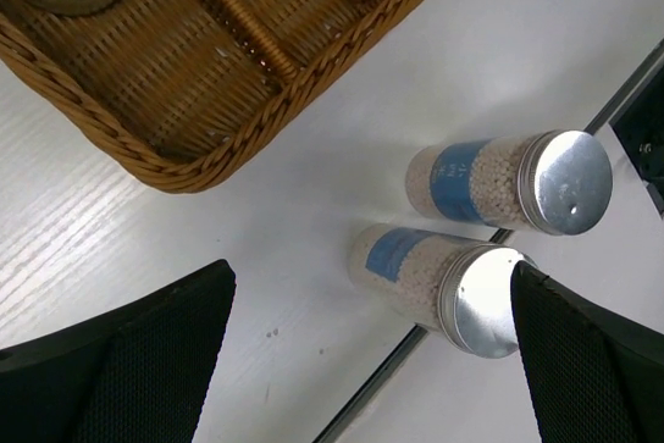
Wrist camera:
Q: If I wanted my jaws lined up with the silver bottles, how far would I slide sideways in centimeters?
A: 3.4 cm to the right
Q: The silver bottles: how far in front of the fingers, along the direction the hand points in centimeters?
A: 4.3 cm
